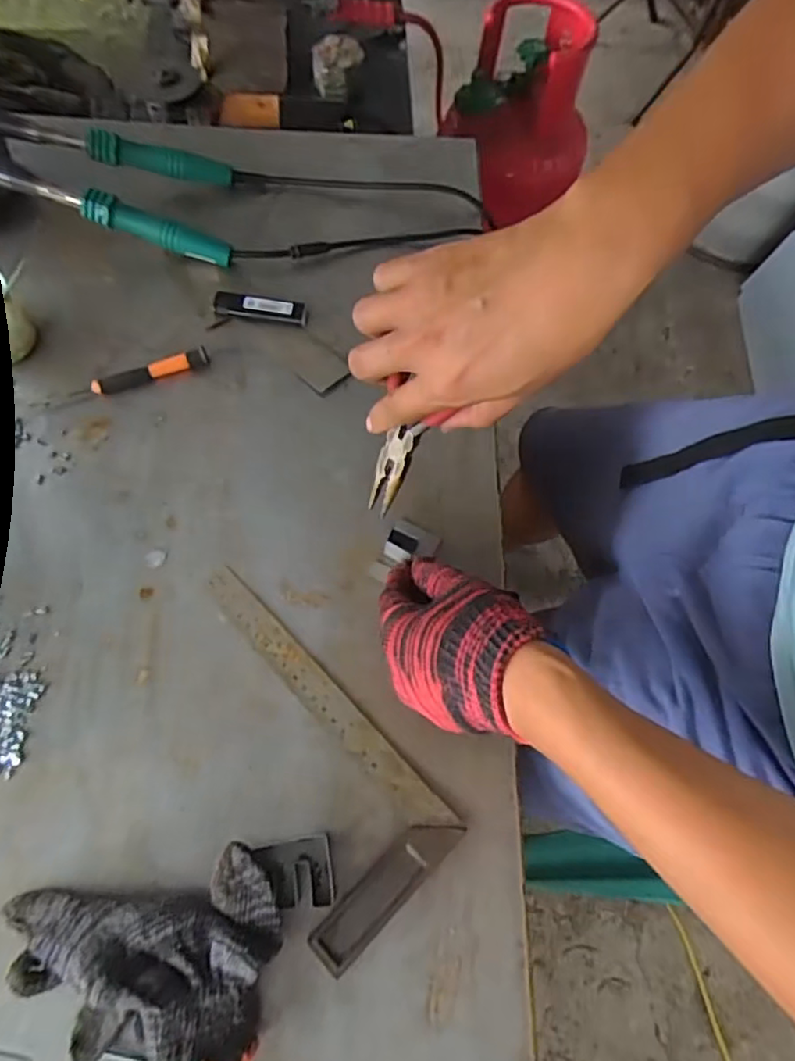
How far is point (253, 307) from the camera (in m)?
0.550
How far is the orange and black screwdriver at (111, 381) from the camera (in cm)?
52.0
